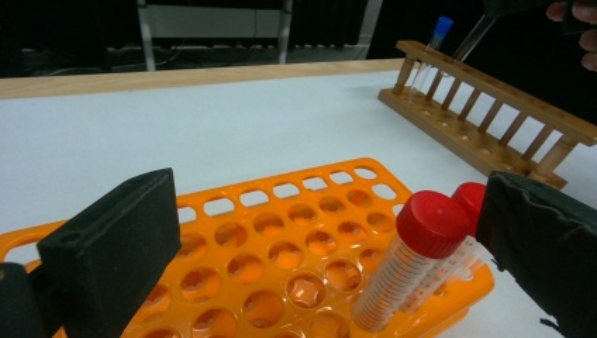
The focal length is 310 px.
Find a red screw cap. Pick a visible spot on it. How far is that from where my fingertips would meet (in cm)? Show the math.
Where the fingertips would meet: pixel (324, 189), depth ≈ 11.4 cm
Red screw cap: pixel (431, 220), depth ≈ 9.6 cm
Ahead = object depth − fingertip depth = 9.6 − 11.4 = -1.8 cm
Right of the fingertips ≈ 3.2 cm
Down from the fingertips ≈ 0.8 cm
Distance = √(ahead² + right² + down²) = √((-1.8)² + 3.2² + 0.8²) = 3.8 cm
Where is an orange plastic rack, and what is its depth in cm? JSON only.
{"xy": [286, 235], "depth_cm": 17.3}
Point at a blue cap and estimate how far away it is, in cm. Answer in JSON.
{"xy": [444, 21], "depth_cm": 35.2}
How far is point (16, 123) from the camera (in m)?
0.28
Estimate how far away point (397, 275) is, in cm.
11.1
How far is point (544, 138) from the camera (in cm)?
33.0
